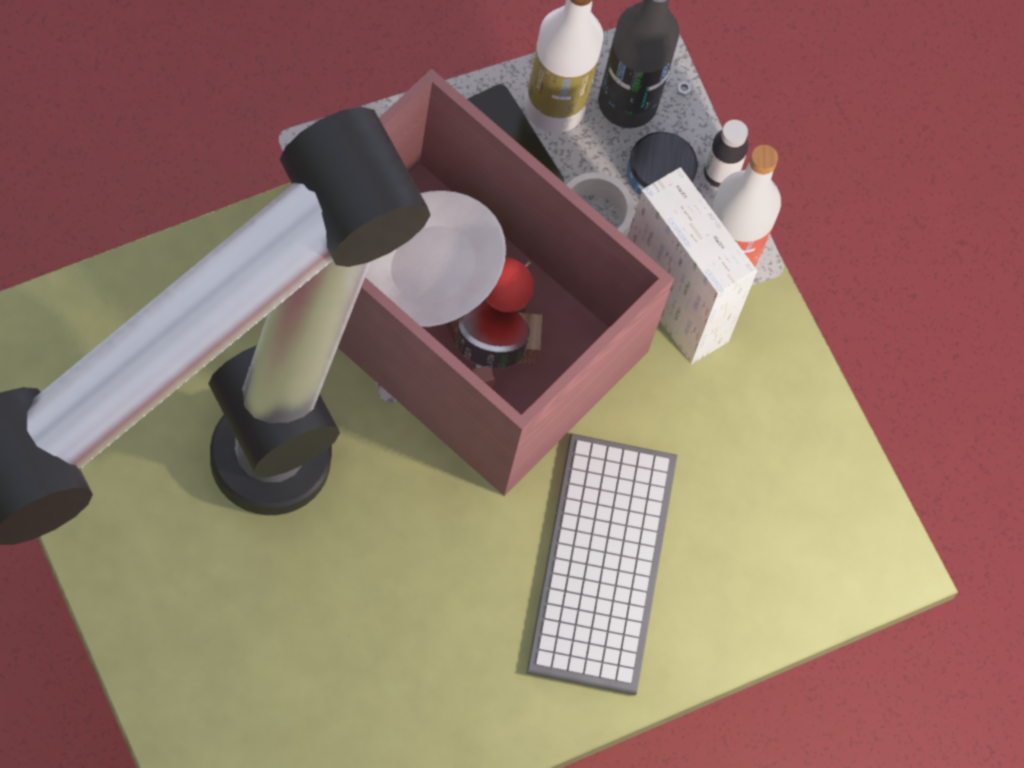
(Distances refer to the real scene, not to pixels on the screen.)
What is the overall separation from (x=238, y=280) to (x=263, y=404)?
42.9cm

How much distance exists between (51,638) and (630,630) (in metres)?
0.992

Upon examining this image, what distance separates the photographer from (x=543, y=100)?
3.953m

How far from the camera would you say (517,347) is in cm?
379.3

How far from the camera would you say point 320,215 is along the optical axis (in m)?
3.170

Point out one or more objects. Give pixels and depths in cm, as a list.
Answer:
- keyboard [602,564]: 379.9 cm
- box [692,263]: 374.4 cm

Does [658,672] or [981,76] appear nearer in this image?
[658,672]

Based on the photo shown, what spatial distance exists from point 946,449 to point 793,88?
0.602m

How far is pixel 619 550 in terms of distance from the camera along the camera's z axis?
3804 millimetres

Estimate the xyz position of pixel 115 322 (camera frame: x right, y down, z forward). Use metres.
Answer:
(-0.473, -0.073, 3.870)

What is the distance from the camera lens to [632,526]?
3820 mm

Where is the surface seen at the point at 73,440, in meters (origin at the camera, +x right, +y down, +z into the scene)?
(-0.429, 0.055, 3.178)

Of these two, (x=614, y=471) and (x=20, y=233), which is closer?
(x=614, y=471)

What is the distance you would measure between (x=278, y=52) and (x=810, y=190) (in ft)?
2.648

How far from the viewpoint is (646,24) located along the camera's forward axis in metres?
3.825

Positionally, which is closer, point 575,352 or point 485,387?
point 485,387

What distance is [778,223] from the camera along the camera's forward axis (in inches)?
186.51

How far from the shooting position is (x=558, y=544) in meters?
3.803
